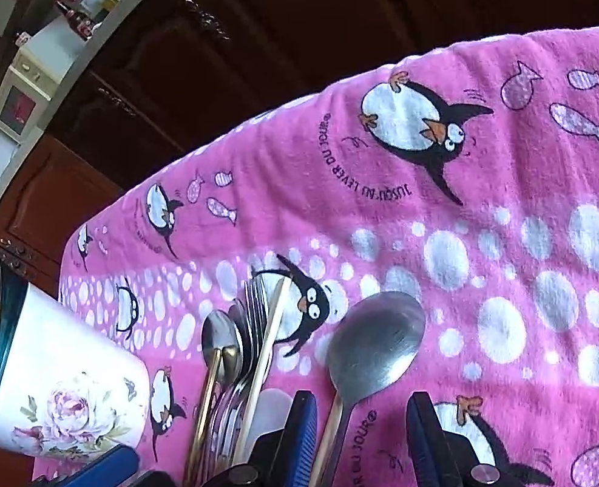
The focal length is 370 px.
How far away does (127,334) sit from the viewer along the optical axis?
298 mm

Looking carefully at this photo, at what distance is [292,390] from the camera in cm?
16.3

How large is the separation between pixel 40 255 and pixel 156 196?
1.07 metres

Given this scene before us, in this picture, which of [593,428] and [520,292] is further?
[520,292]

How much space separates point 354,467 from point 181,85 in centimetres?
98.9

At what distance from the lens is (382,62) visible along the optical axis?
753 mm

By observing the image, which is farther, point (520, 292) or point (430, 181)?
point (430, 181)

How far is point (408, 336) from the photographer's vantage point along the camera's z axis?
0.452ft

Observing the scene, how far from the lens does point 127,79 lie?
893mm

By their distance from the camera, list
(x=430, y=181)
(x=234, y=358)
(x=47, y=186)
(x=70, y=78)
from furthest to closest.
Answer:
(x=47, y=186)
(x=70, y=78)
(x=234, y=358)
(x=430, y=181)

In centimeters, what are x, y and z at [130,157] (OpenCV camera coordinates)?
(-57.8, -30.9, 117.0)

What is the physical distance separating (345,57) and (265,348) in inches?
29.91

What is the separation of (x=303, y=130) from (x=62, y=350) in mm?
189

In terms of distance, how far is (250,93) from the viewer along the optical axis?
2.950ft

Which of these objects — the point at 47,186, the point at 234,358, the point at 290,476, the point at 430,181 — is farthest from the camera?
the point at 47,186

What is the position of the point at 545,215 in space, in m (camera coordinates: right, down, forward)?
(0.090, -0.014, 0.117)

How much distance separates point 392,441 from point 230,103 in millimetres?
955

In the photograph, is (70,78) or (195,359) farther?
(70,78)

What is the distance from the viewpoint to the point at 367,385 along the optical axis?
5.35 inches

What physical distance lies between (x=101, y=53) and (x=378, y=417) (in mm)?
1070

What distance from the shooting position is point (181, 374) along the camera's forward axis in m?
0.22

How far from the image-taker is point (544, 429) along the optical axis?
0.299 ft

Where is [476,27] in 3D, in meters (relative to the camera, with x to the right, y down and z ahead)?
(0.330, -0.460, 0.612)
